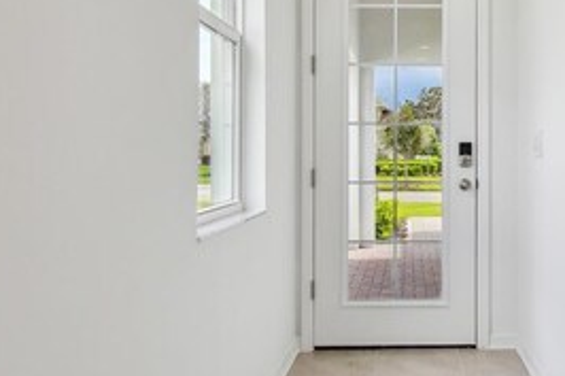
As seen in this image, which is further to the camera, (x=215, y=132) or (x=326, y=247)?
(x=326, y=247)

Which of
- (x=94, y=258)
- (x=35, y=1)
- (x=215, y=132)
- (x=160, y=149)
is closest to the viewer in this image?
(x=35, y=1)

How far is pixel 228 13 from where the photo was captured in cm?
259

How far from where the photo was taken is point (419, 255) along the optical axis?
3.30 meters

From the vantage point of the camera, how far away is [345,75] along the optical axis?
3.28 metres

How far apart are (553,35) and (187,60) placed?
4.65 ft

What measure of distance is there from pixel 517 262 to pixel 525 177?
1.51 ft

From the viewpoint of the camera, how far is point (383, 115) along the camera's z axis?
3.27 meters

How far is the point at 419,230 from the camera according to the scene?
130 inches

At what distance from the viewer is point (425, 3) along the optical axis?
10.5ft

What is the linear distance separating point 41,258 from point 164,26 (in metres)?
0.72

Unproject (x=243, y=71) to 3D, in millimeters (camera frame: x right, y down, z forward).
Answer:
(-139, -459, 2690)

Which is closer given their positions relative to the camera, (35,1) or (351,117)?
(35,1)

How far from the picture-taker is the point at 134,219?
4.86 ft

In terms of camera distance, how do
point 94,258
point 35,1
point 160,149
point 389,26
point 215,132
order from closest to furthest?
point 35,1
point 94,258
point 160,149
point 215,132
point 389,26

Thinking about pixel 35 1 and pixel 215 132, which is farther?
pixel 215 132

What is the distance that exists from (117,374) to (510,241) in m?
2.27

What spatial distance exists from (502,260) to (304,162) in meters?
1.09

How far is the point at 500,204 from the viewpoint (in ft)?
10.4

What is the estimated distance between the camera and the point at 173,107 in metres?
1.72

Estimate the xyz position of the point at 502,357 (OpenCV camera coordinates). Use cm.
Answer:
(104, 81, 308)

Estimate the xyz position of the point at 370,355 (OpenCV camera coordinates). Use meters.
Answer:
(0.43, 0.80, 3.23)

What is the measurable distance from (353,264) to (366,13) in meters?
1.24
